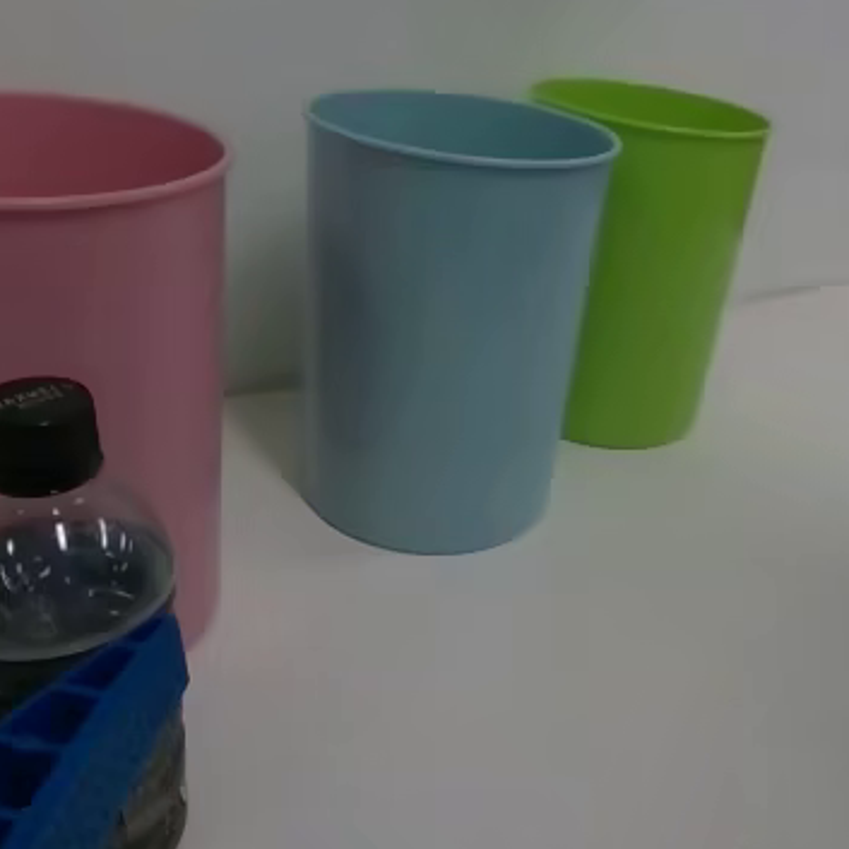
Find the true width of the light blue bin at 448,280.
14.1 centimeters

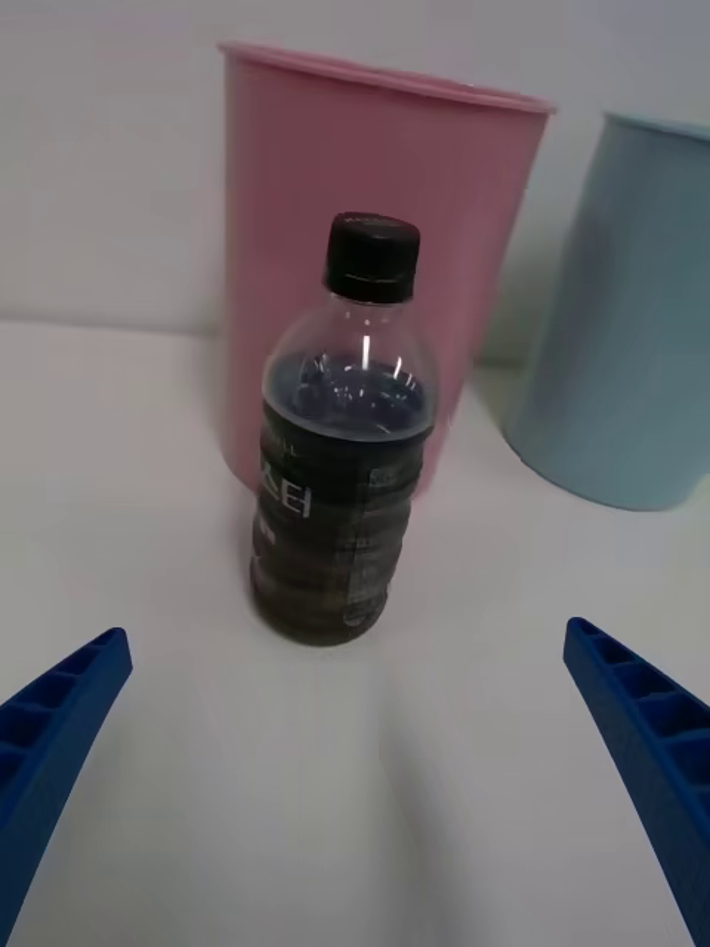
Find the true width of the bottle at 348,409.
6.2 centimeters

